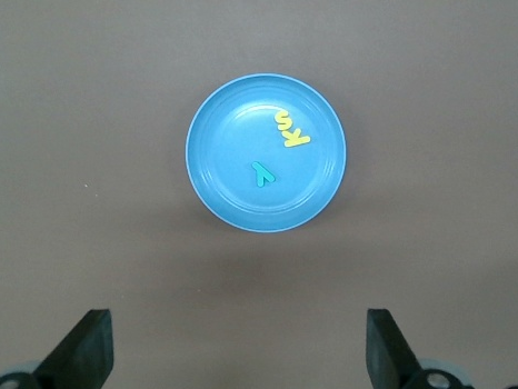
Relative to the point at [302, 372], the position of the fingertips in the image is higher.
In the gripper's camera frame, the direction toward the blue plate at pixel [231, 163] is up.
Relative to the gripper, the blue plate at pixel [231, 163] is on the left.
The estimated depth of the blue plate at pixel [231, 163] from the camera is 21.4 inches.
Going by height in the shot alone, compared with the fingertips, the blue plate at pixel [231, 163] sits higher.
